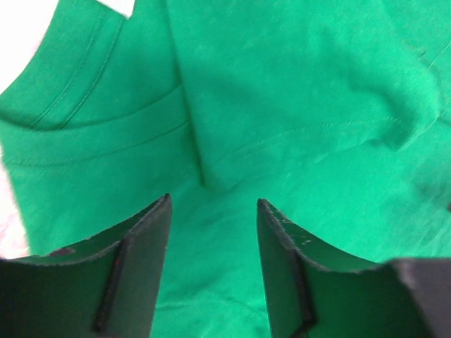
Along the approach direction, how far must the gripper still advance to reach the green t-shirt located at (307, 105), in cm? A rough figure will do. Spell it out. Seven centimetres.
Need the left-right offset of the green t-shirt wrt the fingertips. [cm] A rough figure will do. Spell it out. Right six centimetres.
